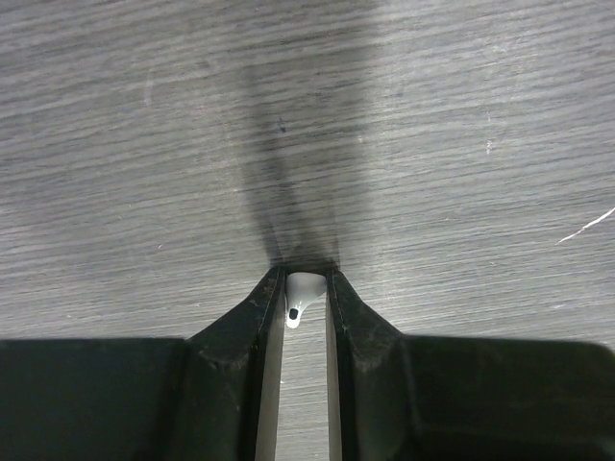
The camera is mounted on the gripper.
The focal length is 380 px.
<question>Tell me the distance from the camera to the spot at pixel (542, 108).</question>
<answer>10.5 cm</answer>
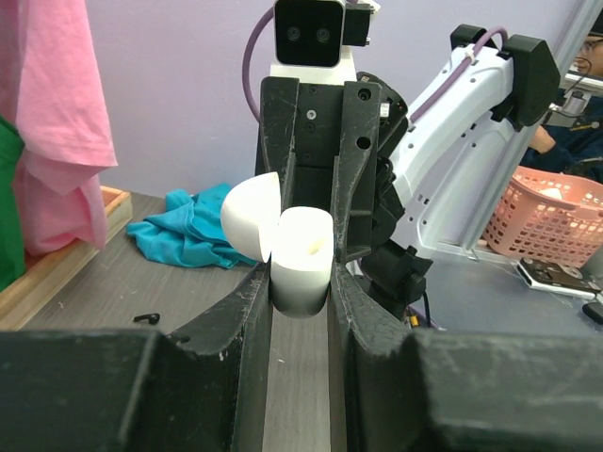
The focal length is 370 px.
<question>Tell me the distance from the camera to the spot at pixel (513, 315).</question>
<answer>65.8 cm</answer>
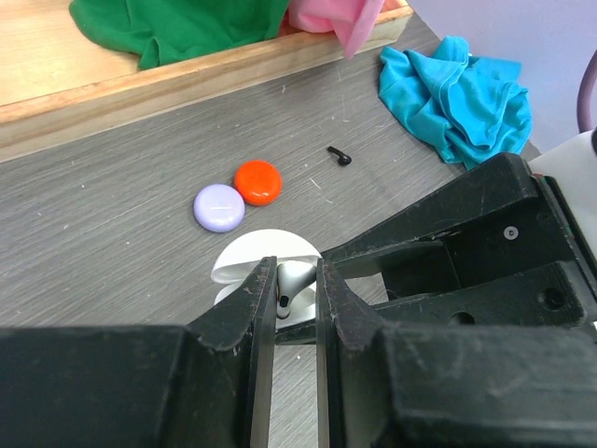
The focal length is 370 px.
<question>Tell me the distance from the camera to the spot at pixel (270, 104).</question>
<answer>44.5 cm</answer>
